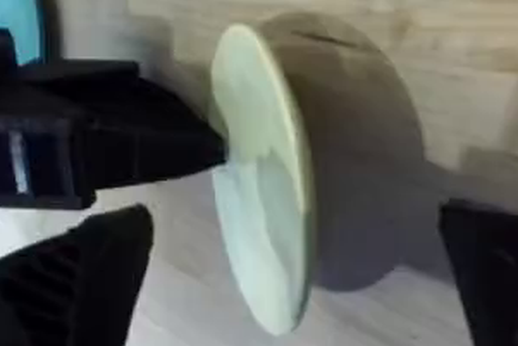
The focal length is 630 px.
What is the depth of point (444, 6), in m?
0.20
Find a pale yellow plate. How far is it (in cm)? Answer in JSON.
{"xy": [262, 181], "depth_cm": 23.3}
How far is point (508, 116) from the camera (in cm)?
19.3
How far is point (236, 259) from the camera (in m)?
0.27
